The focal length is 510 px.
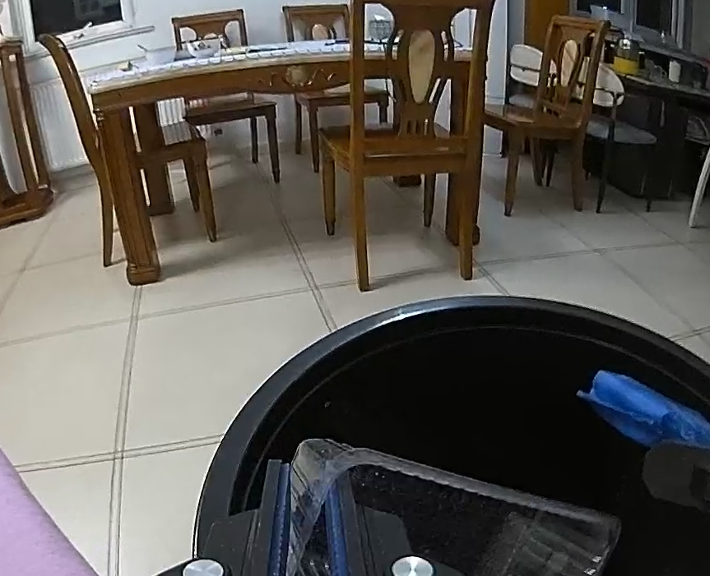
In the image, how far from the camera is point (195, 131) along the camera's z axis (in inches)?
77.46

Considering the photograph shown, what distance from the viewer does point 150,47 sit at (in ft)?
8.870

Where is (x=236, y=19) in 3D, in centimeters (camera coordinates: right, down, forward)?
(-64.9, -160.5, 263.7)

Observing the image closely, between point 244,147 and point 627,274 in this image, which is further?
point 244,147

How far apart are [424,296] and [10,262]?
72.87 inches

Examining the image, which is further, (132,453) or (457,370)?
(132,453)

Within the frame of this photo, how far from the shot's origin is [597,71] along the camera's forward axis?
208.7 cm

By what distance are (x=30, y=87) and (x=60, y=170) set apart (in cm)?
59.7

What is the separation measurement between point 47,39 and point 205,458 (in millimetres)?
1552

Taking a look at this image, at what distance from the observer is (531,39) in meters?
3.012

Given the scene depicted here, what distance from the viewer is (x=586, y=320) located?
27.3cm

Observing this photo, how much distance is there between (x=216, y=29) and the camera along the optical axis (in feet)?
8.591

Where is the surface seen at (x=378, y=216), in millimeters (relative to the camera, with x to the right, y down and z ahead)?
(104, -318, 2242)

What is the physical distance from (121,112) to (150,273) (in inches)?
23.71

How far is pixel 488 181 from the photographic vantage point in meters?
2.704

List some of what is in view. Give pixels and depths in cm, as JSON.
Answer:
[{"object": "round black trash bin", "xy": [402, 329], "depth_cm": 25.5}]

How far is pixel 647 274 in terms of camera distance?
6.134 ft
